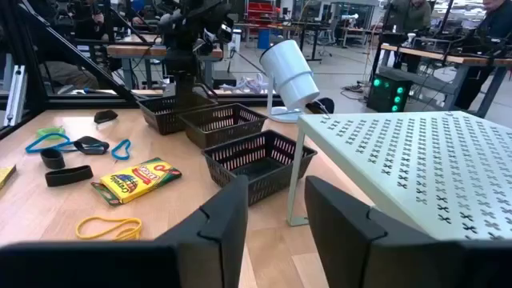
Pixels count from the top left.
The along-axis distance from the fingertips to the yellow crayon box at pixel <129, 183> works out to 24 centimetres.
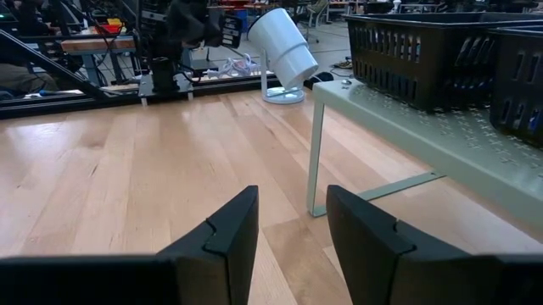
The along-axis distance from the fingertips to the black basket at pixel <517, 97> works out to 4 centimetres.
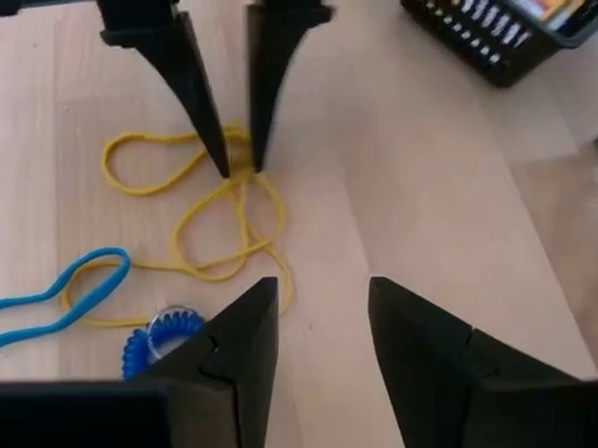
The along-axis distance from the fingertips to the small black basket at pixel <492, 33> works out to 14 centimetres.
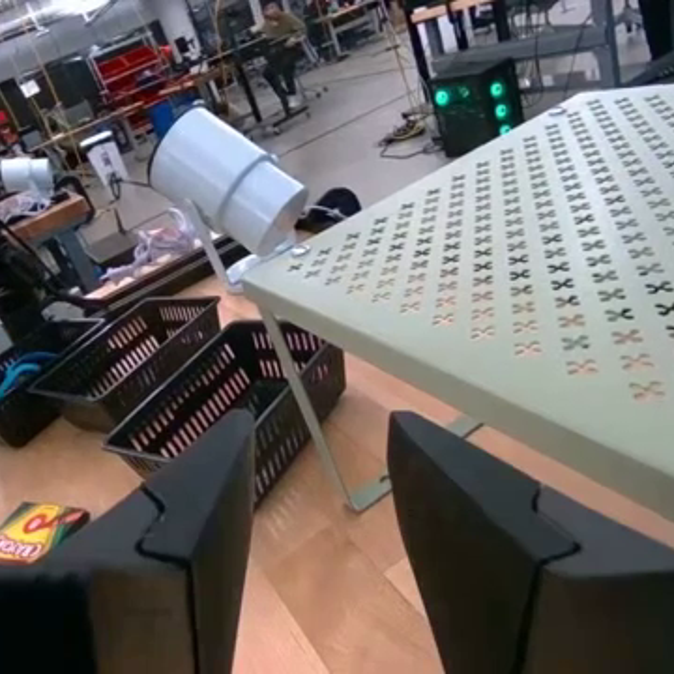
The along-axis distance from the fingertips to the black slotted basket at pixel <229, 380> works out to 34 centimetres.
